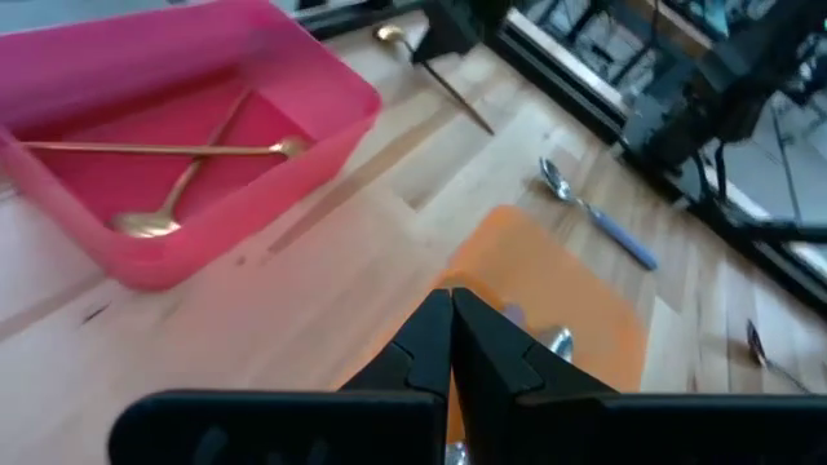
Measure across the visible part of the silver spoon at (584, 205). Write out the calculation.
True span ≈ 15.7 cm
Opposite edges: (541, 167), (654, 269)
Span in pixels = sqrt((654 - 541)^2 + (269 - 167)^2) = 152 px
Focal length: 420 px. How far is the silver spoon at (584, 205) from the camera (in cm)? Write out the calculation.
Distance = focal length * true span / span in pixels = 420 * 15.7 / 152 = 43.4 cm
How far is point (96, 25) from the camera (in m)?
0.213
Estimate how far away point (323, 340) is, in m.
0.243
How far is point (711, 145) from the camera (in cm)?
50.0
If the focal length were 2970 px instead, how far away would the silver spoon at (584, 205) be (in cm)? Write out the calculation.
Distance = focal length * true span / span in pixels = 2970 * 15.7 / 152 = 306.8 cm
